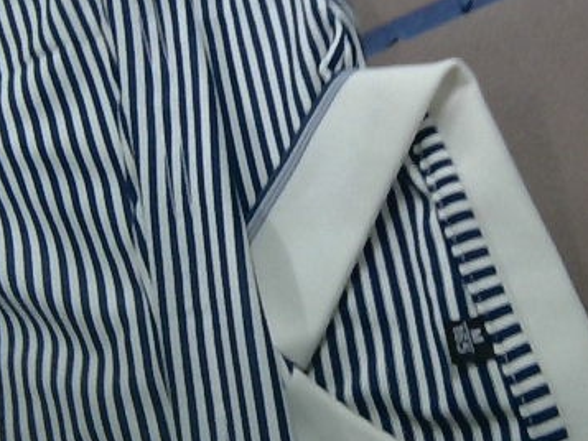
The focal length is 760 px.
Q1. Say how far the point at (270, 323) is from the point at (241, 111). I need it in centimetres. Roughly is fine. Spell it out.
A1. eight centimetres

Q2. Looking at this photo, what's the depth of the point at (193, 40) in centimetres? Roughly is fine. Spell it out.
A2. twenty-nine centimetres

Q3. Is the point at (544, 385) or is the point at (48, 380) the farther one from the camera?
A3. the point at (48, 380)

